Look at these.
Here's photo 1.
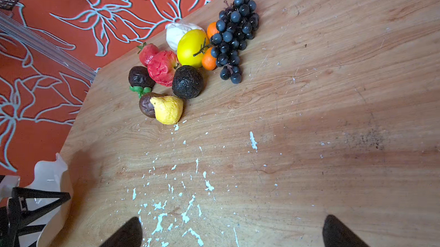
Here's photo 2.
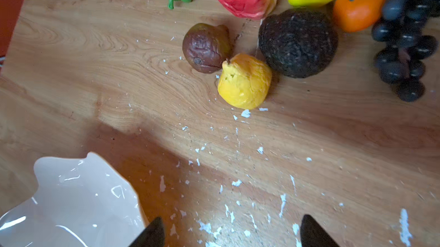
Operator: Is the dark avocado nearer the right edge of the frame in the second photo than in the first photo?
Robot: yes
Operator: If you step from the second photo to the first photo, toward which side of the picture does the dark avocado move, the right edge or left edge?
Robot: left edge
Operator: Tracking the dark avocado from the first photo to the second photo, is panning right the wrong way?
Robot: no
